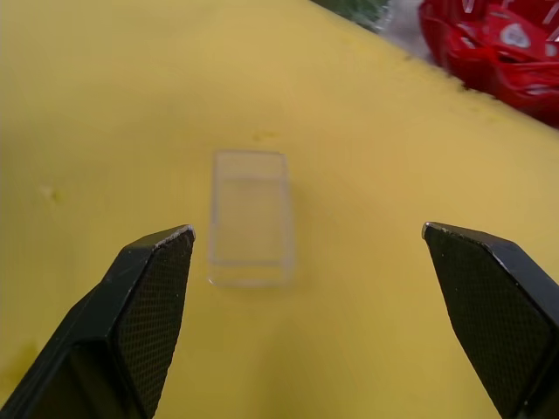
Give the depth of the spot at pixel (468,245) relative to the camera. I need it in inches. 3.1 in from the camera.
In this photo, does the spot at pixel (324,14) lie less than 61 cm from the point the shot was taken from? Yep
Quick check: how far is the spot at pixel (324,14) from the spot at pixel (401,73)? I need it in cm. Looks like 9.1 cm.
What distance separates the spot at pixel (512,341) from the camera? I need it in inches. Close to 2.5 in.
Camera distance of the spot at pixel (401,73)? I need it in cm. Maybe 25.6 cm.
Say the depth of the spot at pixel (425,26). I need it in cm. The depth is 30.8 cm.
